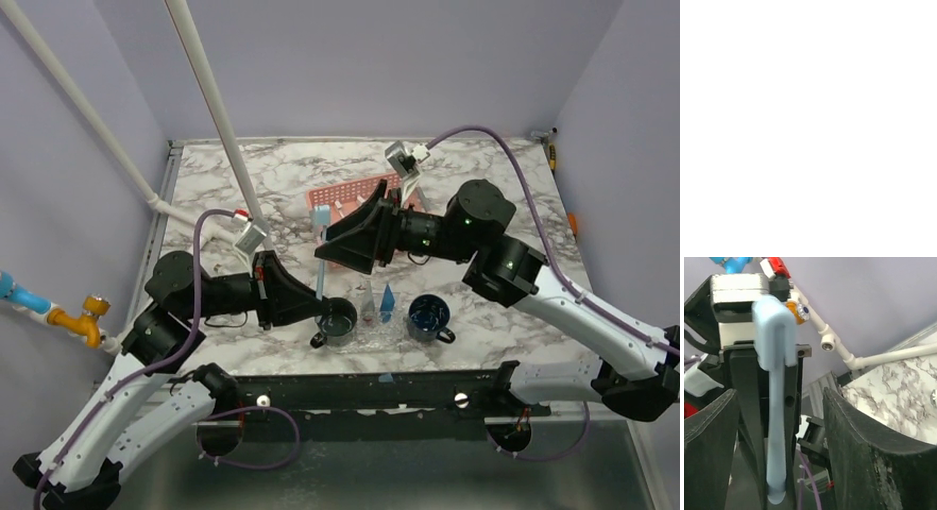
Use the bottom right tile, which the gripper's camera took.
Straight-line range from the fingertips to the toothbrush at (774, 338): 0.05m.
